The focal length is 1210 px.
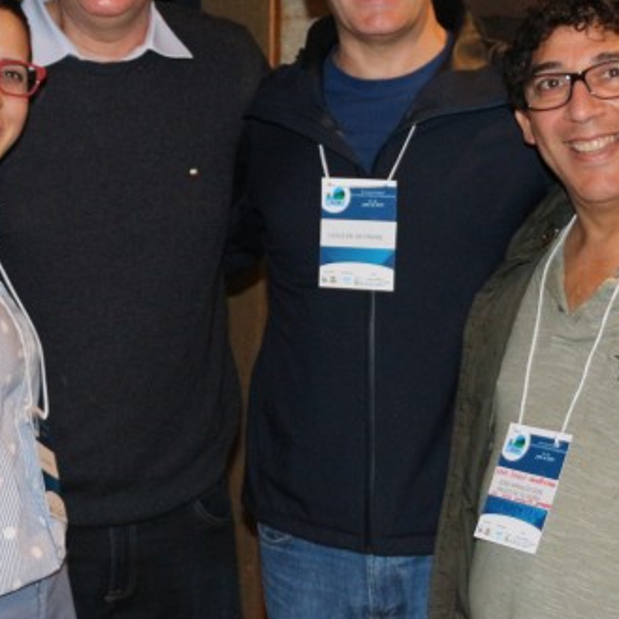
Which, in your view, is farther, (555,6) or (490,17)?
(490,17)

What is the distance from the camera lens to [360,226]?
84.7 inches

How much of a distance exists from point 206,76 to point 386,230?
53 cm

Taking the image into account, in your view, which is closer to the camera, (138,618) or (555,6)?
(555,6)

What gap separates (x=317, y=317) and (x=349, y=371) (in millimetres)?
118

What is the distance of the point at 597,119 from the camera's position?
1.85m

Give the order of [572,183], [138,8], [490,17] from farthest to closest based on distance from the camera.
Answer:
[490,17], [138,8], [572,183]

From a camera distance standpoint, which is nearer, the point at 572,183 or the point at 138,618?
the point at 572,183

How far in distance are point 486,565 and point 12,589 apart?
72cm

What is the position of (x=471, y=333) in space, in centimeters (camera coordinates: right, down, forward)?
(27, 4, 204)

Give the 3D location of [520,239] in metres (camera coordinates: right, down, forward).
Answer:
(0.36, -0.12, 2.07)

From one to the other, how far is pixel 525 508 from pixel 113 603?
859mm

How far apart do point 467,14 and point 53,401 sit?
3.56 feet

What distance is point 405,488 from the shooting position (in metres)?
2.15

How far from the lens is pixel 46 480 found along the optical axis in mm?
1969

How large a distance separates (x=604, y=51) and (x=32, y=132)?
101cm

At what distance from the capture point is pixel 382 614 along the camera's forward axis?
2.20m

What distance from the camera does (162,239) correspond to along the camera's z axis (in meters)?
2.25

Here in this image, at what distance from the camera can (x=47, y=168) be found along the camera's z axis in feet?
7.13

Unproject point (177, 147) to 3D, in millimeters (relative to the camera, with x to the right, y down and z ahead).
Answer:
(-251, -308, 2294)

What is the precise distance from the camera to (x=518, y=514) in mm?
1851

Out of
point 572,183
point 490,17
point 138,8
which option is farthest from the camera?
point 490,17

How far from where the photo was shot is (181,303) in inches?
89.7
